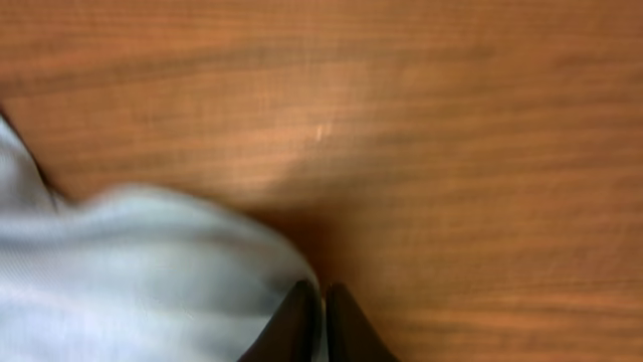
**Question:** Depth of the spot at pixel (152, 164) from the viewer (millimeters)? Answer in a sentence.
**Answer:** I'd estimate 146mm.

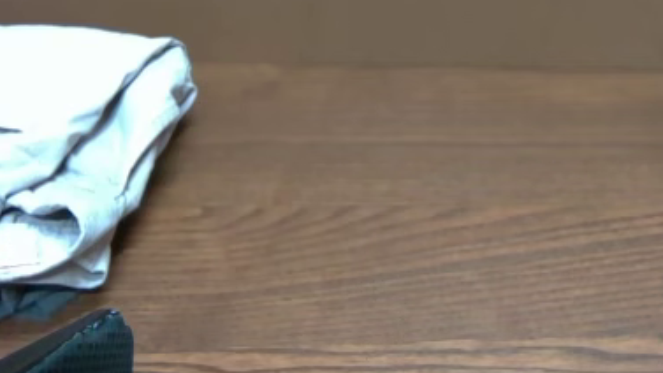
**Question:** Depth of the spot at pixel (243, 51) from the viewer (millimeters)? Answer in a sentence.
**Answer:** I'd estimate 614mm.

